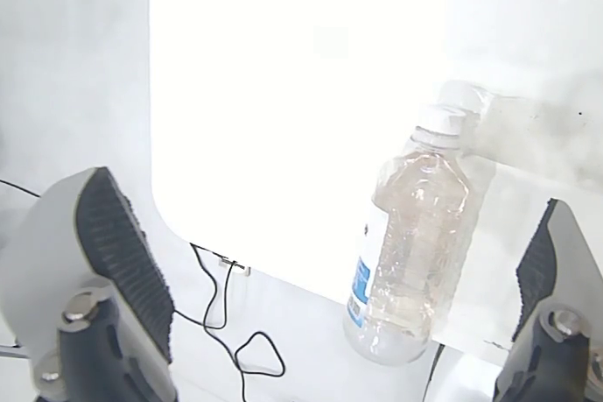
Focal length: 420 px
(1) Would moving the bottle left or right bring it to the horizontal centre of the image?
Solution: Left.
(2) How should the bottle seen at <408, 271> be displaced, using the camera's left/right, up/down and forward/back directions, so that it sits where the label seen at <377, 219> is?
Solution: 2.2 centimeters left; 3.6 centimeters up; 1.1 centimeters back.
